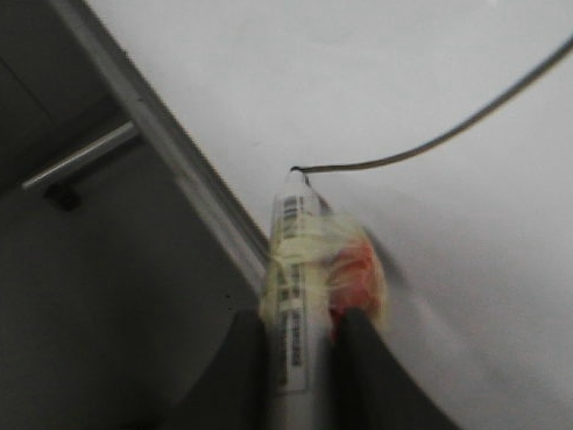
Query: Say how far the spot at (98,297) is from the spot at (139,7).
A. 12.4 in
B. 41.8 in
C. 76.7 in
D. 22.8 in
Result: B
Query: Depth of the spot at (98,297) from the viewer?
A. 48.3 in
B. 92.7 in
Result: A
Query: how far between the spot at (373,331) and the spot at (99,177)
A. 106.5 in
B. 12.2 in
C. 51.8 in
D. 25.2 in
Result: C
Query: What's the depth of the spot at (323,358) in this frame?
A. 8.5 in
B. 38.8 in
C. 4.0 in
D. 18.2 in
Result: C
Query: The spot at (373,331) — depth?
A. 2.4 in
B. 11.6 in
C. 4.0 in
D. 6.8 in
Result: C
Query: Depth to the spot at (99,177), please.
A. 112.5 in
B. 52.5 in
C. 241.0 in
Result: B
